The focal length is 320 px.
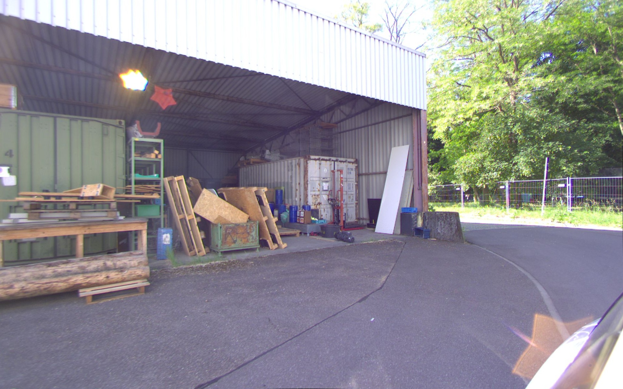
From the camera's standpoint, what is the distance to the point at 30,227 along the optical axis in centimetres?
506

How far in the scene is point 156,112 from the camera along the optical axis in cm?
1372

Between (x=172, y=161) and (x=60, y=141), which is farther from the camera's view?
(x=172, y=161)

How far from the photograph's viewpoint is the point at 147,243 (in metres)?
7.59

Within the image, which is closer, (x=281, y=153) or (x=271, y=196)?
(x=271, y=196)

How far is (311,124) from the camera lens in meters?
13.7

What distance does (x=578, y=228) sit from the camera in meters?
11.4

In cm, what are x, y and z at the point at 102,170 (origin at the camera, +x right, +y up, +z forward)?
(-442, 41, 695)

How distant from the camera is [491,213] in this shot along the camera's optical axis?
18.7m

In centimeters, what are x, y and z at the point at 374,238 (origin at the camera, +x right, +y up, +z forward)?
(192, -130, 920)

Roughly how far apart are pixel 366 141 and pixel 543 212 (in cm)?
1024

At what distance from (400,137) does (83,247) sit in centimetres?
949

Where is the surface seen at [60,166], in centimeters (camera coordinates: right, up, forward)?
(-500, 47, 652)

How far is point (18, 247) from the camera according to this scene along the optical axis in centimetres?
615

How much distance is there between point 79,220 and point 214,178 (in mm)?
14261

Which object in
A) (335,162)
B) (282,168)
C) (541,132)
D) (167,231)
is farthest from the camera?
(541,132)

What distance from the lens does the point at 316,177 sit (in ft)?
38.0

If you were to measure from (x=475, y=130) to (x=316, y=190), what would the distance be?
72.4 feet

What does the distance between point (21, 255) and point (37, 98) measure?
316 inches

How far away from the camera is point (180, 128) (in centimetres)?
1650

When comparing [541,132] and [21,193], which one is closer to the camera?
[21,193]

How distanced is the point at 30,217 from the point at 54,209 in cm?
49

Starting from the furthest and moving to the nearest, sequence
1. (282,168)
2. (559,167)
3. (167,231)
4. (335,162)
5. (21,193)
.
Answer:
1. (559,167)
2. (282,168)
3. (335,162)
4. (167,231)
5. (21,193)
